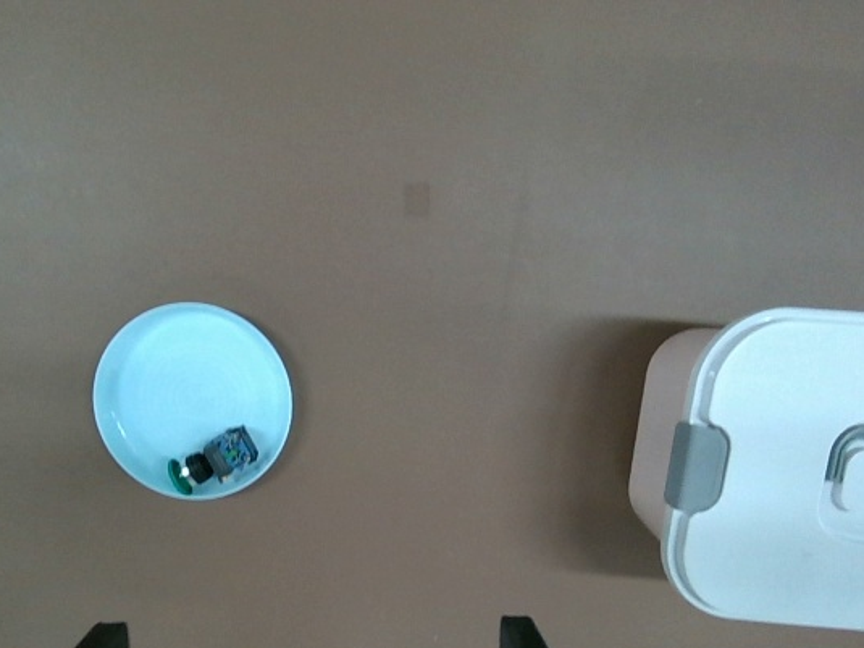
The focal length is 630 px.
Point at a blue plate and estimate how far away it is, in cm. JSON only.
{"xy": [189, 370], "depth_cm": 58.9}
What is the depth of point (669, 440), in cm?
48.5
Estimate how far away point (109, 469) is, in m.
0.610
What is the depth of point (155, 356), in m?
0.586
